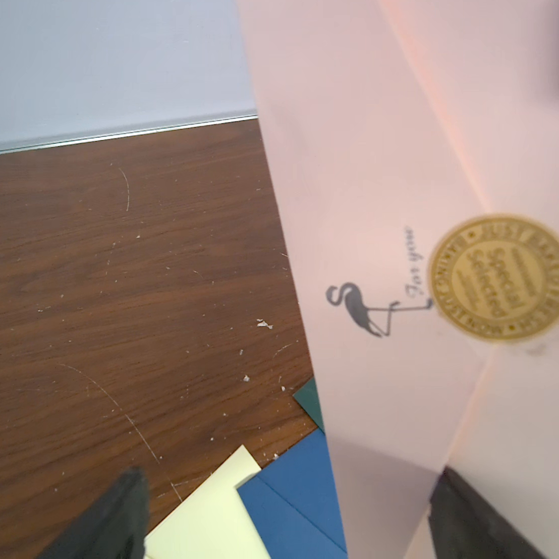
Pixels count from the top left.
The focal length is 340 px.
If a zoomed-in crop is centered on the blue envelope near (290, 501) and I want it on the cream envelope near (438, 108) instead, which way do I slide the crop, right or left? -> right
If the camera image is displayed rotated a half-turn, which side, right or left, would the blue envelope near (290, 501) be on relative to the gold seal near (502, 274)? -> right
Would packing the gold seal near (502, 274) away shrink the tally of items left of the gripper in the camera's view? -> no
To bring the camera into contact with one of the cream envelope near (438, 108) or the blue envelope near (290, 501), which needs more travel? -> the blue envelope
